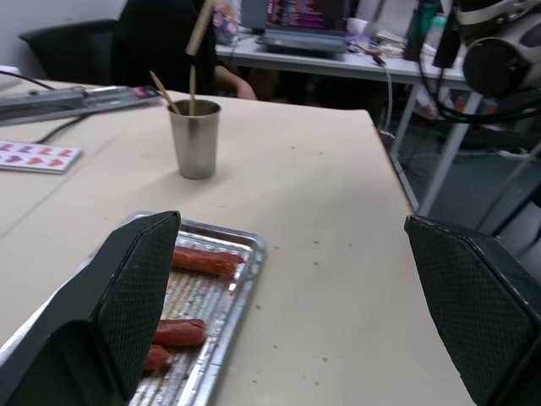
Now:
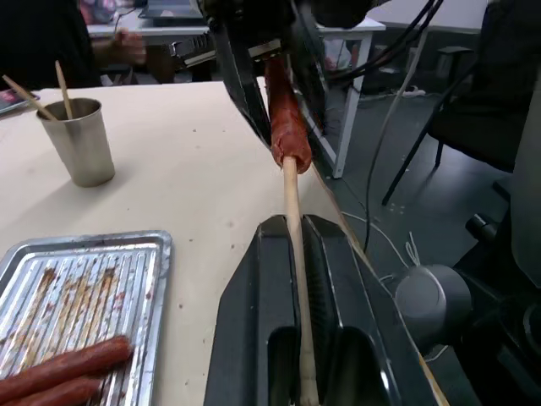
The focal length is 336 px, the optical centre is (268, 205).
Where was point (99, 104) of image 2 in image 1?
[218, 107]
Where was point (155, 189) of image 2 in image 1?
[250, 193]
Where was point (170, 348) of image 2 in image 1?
[241, 346]
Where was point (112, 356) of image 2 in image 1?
[187, 337]
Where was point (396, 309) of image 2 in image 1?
on the gripper
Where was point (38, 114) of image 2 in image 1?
[168, 107]
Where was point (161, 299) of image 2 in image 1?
[243, 300]
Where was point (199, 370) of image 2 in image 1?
[265, 375]
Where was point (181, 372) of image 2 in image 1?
[248, 372]
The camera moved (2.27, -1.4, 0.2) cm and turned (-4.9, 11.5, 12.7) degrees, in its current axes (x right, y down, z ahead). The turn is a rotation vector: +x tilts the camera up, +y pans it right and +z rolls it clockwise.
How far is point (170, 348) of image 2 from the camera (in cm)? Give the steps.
Match in image 1: (241, 346)
Lens distortion: small
With the camera's turn undone = (241, 346) rotated by (4.9, -11.5, -12.7) degrees = (203, 327)
Parallax in x = 203 - 170 = 33 px
Pixels from centre = 203 - 268 = -65 px
Depth = (focal length * move right - pixels from centre * move ahead) / parallax = (336 * 2.27 - (-65) * 0.2) / 33 = (762.72 - (-13)) / 33 = 775.72 / 33 = 23.5 cm
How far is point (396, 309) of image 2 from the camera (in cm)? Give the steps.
Match in image 1: it moves with the camera, so can't triangulate
Depth ~ 6.4 cm
